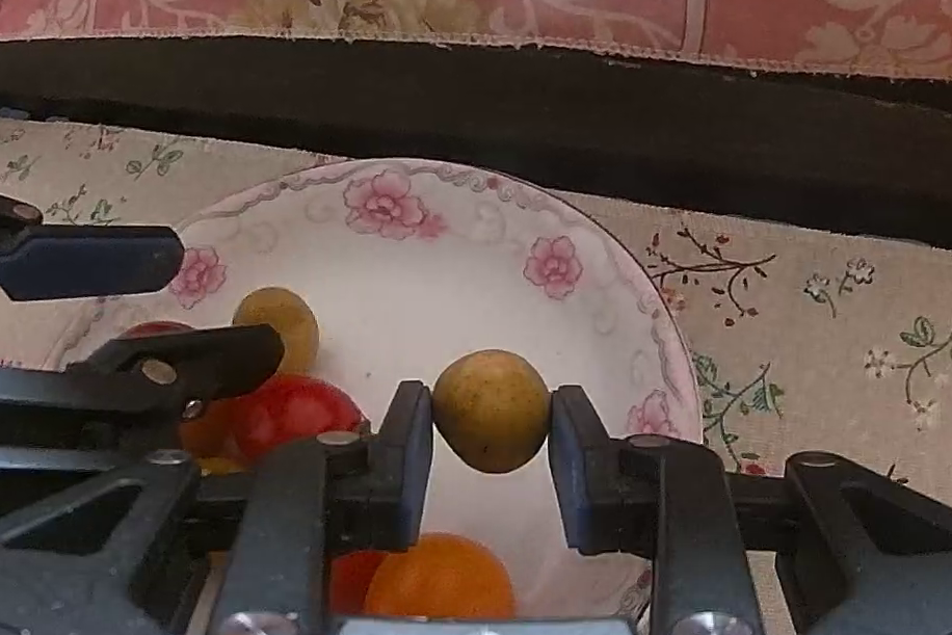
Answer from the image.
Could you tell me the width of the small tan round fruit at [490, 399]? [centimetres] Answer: 2.2 centimetres
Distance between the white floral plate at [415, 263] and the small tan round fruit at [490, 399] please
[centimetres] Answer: 10.3 centimetres
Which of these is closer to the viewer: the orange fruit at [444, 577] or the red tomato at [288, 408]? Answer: The orange fruit
